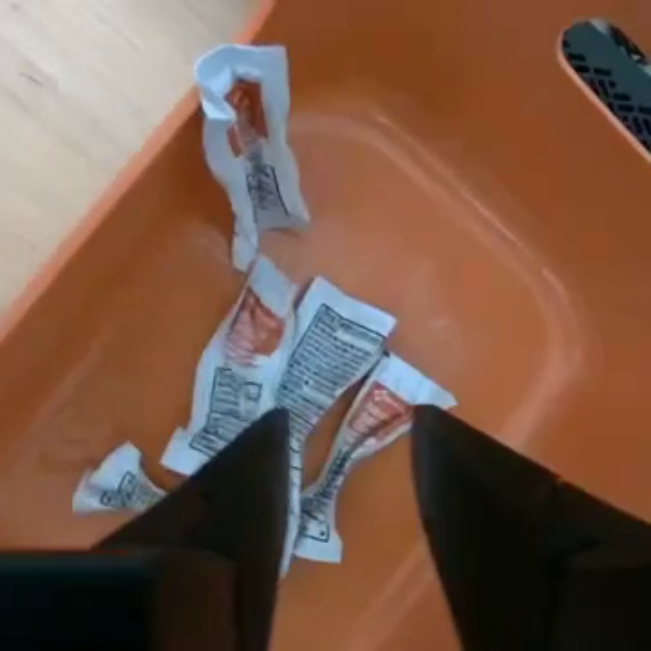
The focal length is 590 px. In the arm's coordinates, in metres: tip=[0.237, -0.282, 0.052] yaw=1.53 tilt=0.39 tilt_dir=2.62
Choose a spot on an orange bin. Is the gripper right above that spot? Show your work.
Orange bin: pixel (471, 308)
Where the gripper would land: (303, 400)
Gap right in the image ~ 0.049 m
Gap up in the image ~ 0.024 m
Image right, in the arm's axes = (cos(yaw), sin(yaw)) = (cos(1.53), sin(1.53)) = (0.041, 0.999)
Image up, in the arm's axes = (-sin(yaw), cos(yaw)) = (-0.999, 0.041)
Move = gap right * image right + gap up * image up = 0.049 * (0.041, 0.999) + 0.024 * (-0.999, 0.041) = (-0.022, 0.050) m
Goal = tip + move = (0.237, -0.282) + (-0.022, 0.050) = (0.215, -0.232) m
Length of the move = sqrt((-0.022)**2 + 0.050**2) = 0.055 m
Lined up (within 0.02 m)? 0.055 >= 0.02, so no
